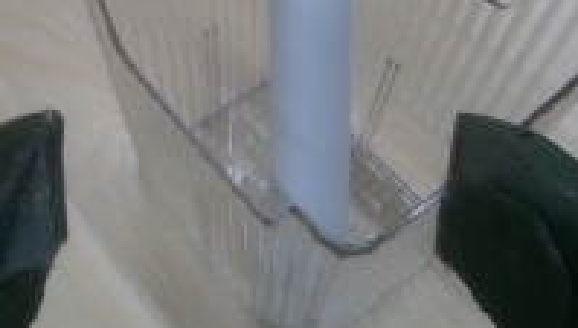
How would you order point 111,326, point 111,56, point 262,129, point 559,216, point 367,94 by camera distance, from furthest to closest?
1. point 262,129
2. point 367,94
3. point 111,326
4. point 111,56
5. point 559,216

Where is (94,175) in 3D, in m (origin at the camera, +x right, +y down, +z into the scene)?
(-0.077, 0.005, 0.243)

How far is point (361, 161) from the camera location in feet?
0.842

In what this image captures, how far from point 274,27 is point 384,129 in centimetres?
8.2

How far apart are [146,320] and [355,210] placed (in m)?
0.086

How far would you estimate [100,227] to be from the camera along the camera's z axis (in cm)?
23.3

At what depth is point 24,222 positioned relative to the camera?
7.8 centimetres

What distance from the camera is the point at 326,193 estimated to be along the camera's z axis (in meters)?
0.183

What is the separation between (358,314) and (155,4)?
118 millimetres

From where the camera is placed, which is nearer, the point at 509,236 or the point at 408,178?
the point at 509,236

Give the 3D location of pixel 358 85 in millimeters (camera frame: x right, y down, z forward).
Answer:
(25, -30, 240)

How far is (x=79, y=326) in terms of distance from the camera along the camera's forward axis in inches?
8.45

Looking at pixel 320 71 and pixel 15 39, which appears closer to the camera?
pixel 320 71

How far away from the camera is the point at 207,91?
0.245 meters

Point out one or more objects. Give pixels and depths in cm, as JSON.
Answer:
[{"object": "stick", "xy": [309, 39], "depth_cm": 17.2}, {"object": "bin", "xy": [193, 7], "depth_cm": 20.5}]

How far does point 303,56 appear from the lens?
173 millimetres

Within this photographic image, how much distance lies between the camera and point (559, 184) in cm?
8.2

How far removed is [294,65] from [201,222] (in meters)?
0.061
